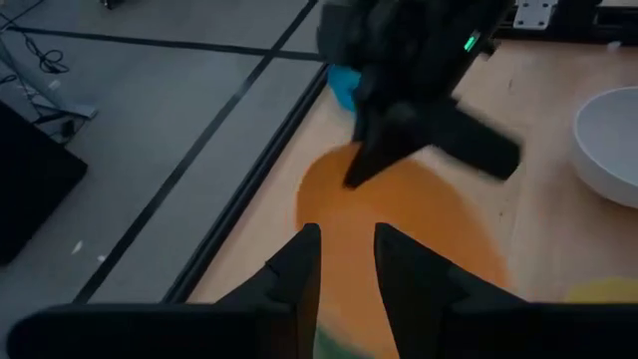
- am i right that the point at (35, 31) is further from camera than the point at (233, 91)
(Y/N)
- Y
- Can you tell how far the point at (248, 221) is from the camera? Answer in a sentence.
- The estimated depth of the point at (248, 221) from the camera is 1.5 feet.
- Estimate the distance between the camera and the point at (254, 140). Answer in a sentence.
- The range from the camera to the point at (254, 140) is 5.2 feet.
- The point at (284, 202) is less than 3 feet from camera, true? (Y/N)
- Y
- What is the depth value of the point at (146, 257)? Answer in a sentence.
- The point at (146, 257) has a depth from the camera of 4.3 feet.
